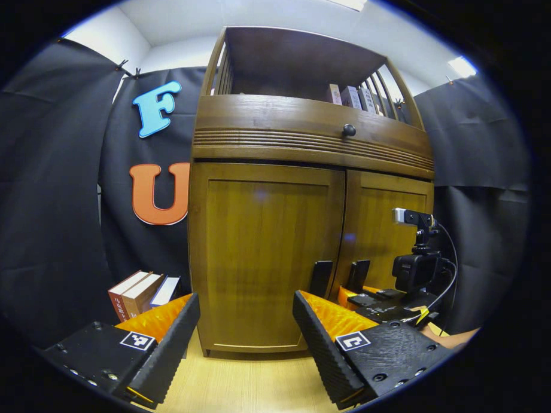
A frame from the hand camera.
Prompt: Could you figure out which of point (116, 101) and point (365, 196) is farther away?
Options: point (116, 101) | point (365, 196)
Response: point (116, 101)

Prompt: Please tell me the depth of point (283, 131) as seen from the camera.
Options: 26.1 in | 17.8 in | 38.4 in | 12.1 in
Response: 12.1 in

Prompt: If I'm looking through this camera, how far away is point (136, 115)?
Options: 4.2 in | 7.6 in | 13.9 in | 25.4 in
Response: 25.4 in

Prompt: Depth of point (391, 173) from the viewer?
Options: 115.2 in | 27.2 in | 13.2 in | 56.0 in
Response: 13.2 in

